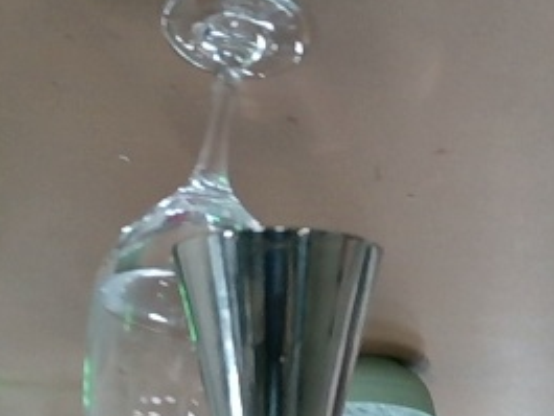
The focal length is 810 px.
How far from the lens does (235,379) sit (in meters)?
0.143

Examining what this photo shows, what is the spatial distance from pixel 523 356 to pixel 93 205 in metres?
0.439

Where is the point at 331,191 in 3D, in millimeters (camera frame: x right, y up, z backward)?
(35, 11, -515)

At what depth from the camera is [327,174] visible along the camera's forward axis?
19.56 inches

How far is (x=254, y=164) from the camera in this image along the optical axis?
1.626 feet

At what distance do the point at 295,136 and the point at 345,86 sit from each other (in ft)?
0.190

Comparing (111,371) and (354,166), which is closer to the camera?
(111,371)

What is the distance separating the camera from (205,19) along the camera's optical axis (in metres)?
0.378

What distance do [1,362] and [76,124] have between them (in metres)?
0.571

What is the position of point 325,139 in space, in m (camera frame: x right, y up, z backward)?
(0.028, 0.039, -0.463)

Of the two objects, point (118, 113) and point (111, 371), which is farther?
point (118, 113)

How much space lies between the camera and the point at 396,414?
2.603 ft

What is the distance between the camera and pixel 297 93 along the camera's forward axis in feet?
1.399

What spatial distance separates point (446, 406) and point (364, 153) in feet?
1.889

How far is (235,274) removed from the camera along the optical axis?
141mm

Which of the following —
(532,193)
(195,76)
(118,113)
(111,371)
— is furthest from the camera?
(532,193)

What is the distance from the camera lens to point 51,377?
99.6 cm
